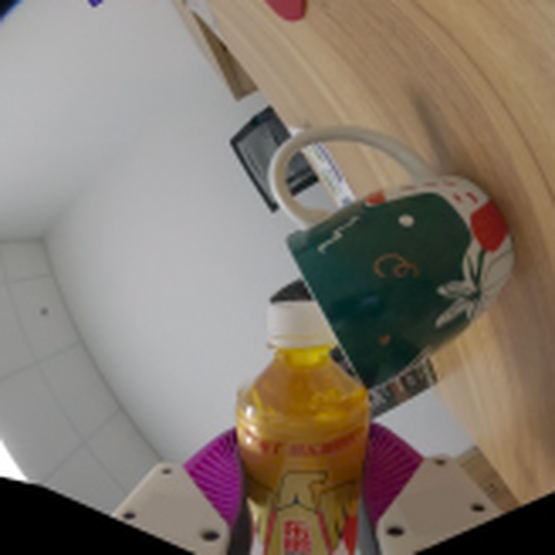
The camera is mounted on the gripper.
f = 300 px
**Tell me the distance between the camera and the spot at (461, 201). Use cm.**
It's about 9.4 cm away.

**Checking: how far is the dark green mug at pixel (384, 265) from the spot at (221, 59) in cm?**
110.5 cm or so.

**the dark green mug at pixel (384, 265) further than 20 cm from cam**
no

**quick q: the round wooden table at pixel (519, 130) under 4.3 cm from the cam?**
no

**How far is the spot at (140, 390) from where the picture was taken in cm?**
185.1 cm, roughly.

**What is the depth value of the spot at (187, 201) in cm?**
About 170.4 cm.

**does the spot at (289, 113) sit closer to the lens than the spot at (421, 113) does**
no

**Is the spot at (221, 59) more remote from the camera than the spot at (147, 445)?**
no

